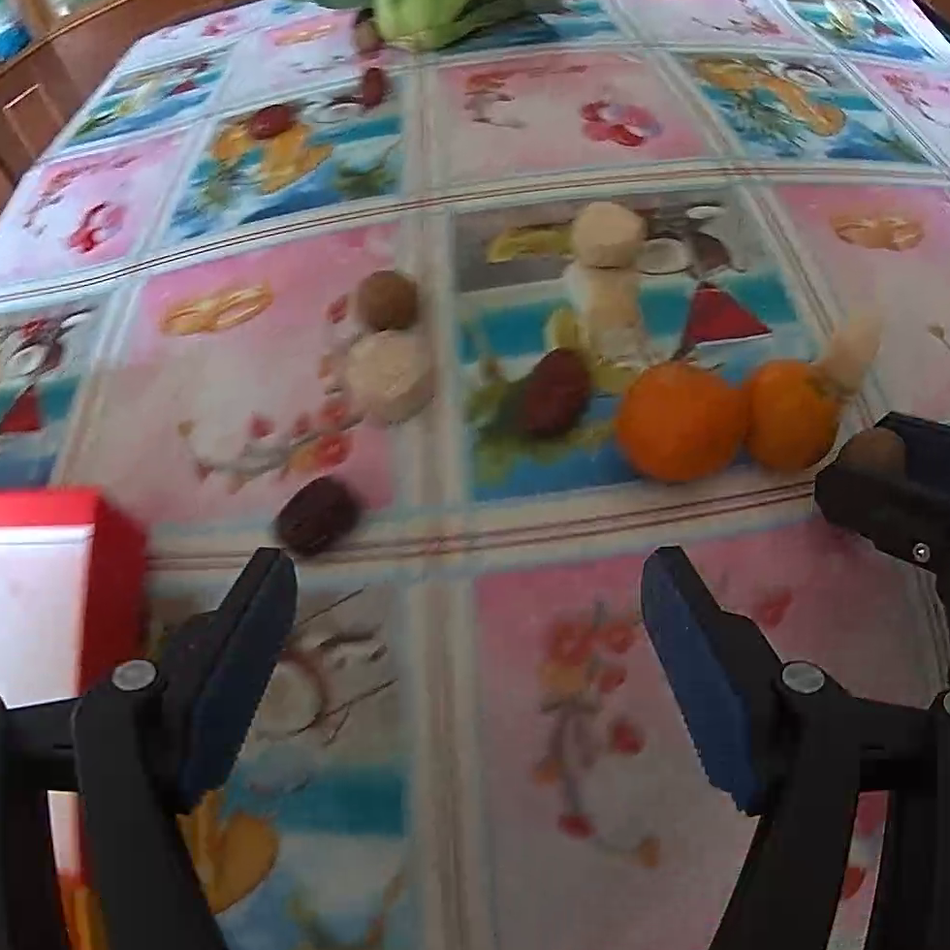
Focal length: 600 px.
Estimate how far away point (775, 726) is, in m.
0.064
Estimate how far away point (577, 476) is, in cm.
17.0
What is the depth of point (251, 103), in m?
0.334
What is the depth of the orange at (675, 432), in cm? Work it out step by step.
Physical size ~ 3.1 cm
Edge pixels: (653, 477), (706, 371)
Apparent size = sqrt((706 - 653)**2 + (477 - 371)**2) = 119 px
Distance = focal length * physical size / apparent size = 600 * 3.1 / 119 = 15.6 cm
